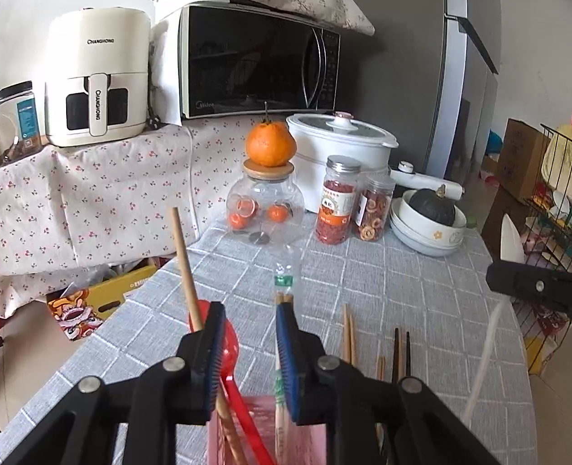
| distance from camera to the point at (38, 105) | 0.35 metres |
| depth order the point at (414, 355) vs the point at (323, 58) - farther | the point at (323, 58) |
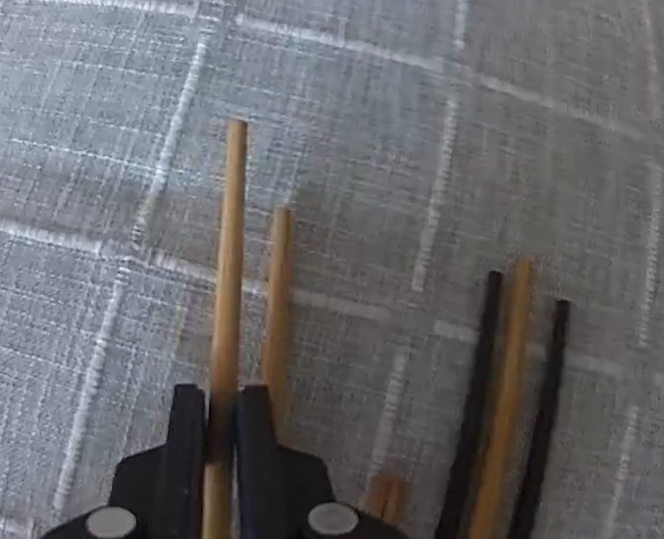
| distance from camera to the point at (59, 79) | 0.15 metres |
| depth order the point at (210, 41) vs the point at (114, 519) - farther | the point at (210, 41) |
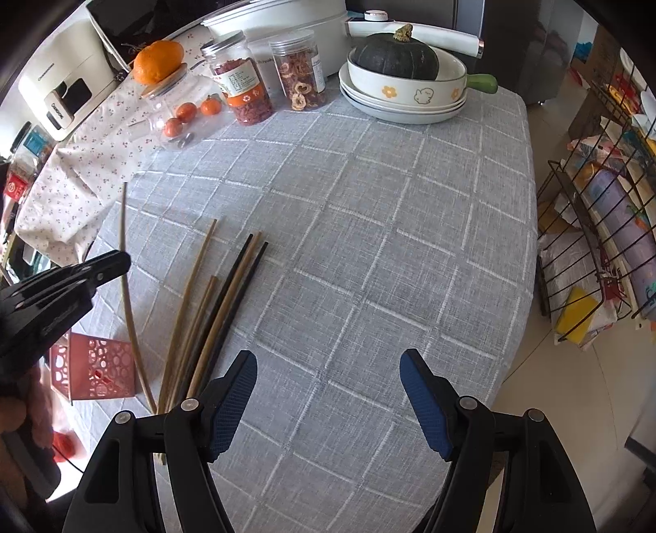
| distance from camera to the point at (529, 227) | 0.20 metres |
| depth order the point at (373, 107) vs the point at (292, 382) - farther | the point at (373, 107) |
